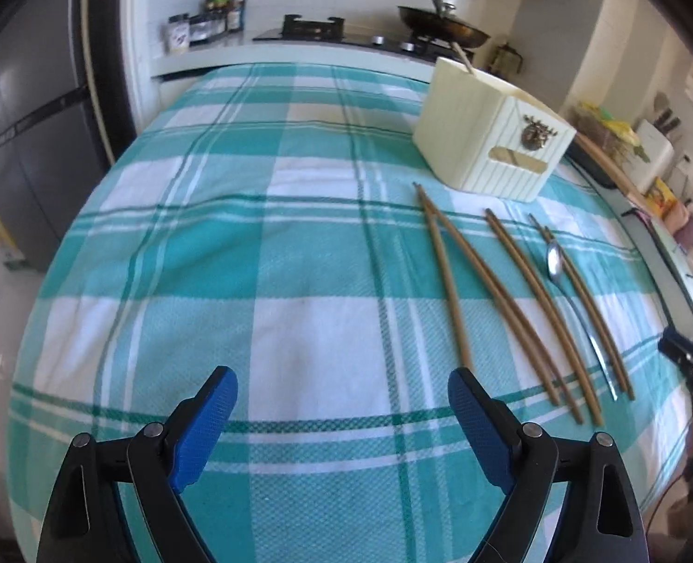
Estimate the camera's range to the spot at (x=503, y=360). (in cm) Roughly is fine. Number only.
17
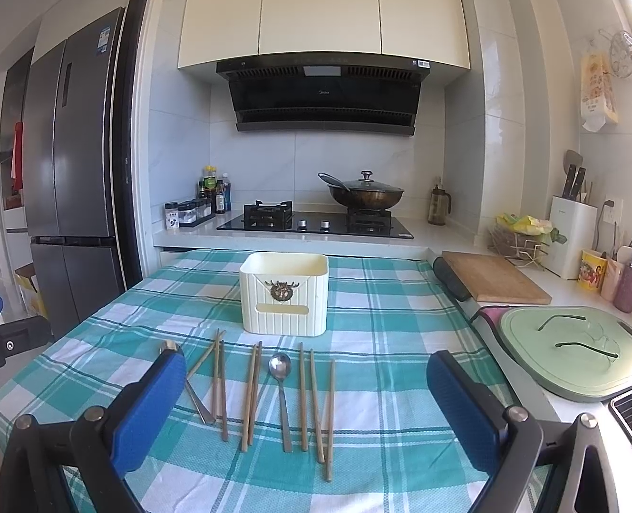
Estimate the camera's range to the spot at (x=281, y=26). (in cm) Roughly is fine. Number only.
91
